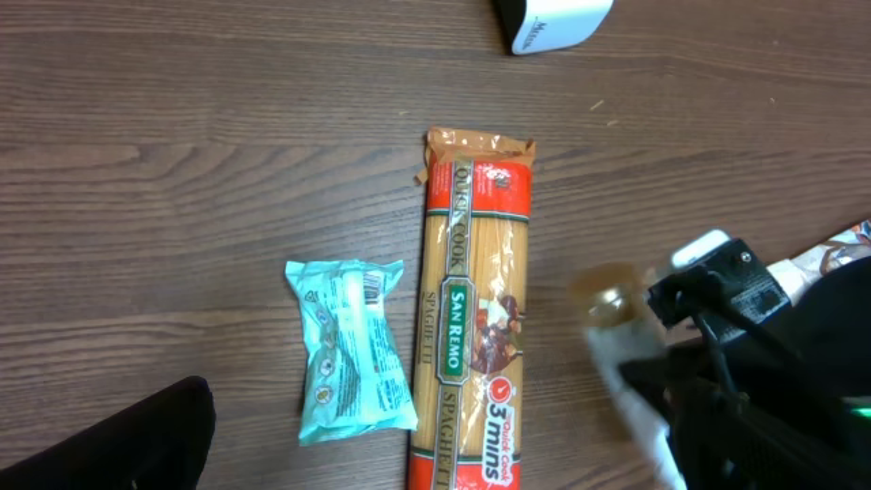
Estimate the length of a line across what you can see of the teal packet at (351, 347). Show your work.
Real size ~ 12.3 cm
Opposite edges: (344, 261), (359, 435)
Size in the image = sqrt((359 - 344)**2 + (435 - 261)**2) = 175 px
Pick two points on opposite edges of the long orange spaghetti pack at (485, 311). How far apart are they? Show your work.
Real size ~ 8.0 cm
Opposite edges: (420, 308), (523, 313)
Size in the image = sqrt((523 - 420)**2 + (313 - 308)**2) = 103 px
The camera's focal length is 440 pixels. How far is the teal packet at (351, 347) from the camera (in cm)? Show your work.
Depth = focal length * real size / size in the image = 440 * 12.3 / 175 = 30.9 cm
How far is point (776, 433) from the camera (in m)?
0.066
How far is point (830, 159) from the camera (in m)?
0.501
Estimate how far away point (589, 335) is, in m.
0.393
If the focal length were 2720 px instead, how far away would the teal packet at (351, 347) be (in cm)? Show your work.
Depth = focal length * real size / size in the image = 2720 * 12.3 / 175 = 191.2 cm
